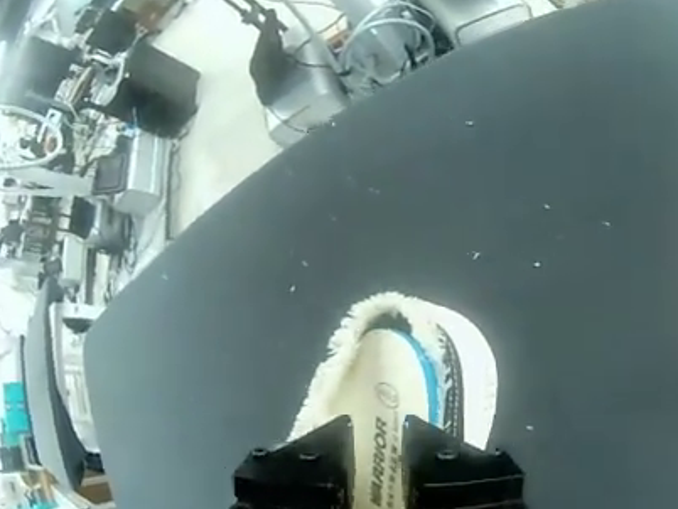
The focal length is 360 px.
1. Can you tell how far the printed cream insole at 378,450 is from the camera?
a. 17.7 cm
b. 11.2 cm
b. 11.2 cm
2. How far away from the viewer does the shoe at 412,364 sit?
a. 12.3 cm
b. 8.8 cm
a. 12.3 cm
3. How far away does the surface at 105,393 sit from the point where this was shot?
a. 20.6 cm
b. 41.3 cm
b. 41.3 cm
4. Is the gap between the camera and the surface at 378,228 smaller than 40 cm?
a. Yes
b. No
a. Yes
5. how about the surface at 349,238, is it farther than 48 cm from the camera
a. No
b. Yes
a. No
